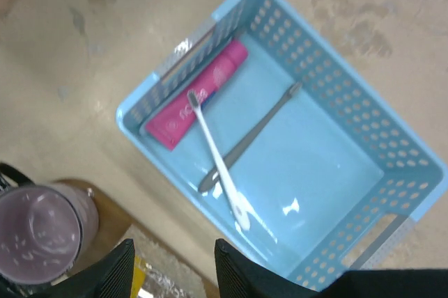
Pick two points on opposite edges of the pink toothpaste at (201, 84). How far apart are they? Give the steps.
True span ≈ 15.1 cm
Opposite edges: (157, 139), (238, 41)
Apparent span = sqrt((238 - 157)^2 + (139 - 41)^2) = 127 px
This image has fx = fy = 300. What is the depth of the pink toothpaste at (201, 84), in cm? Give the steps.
Depth = focal length * true span / apparent span = 300 * 15.1 / 127 = 35.7 cm
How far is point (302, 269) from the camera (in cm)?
37.1
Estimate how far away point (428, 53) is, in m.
0.396
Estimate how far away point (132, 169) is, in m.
0.380
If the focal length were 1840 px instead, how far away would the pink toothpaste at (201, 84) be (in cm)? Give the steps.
Depth = focal length * true span / apparent span = 1840 * 15.1 / 127 = 218.8 cm
